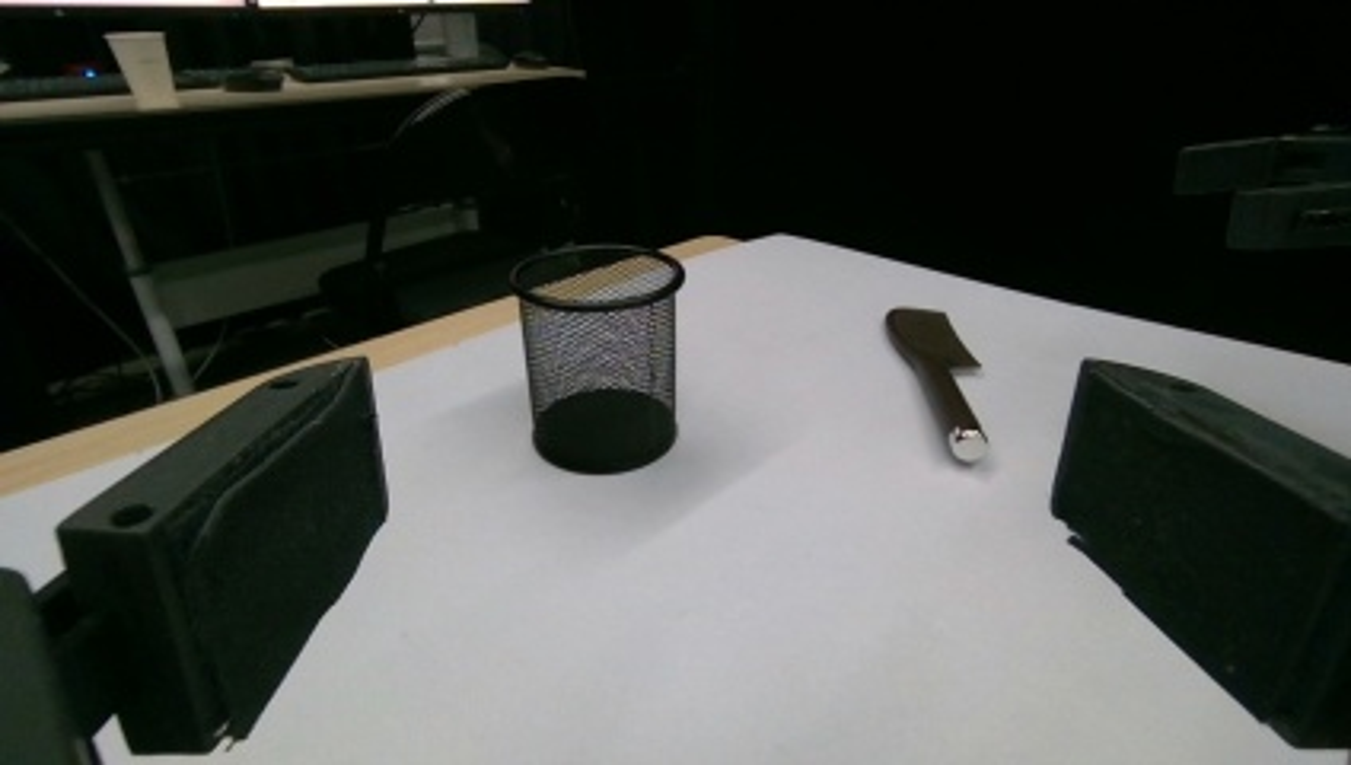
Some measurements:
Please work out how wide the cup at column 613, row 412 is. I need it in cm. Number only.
7.5
